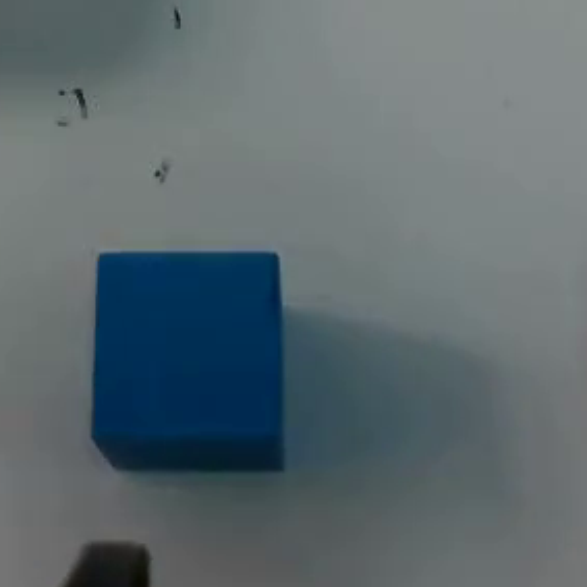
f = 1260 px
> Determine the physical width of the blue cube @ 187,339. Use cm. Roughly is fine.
It's about 5 centimeters across.
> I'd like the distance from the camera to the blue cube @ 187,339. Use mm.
Approximately 325 millimeters.
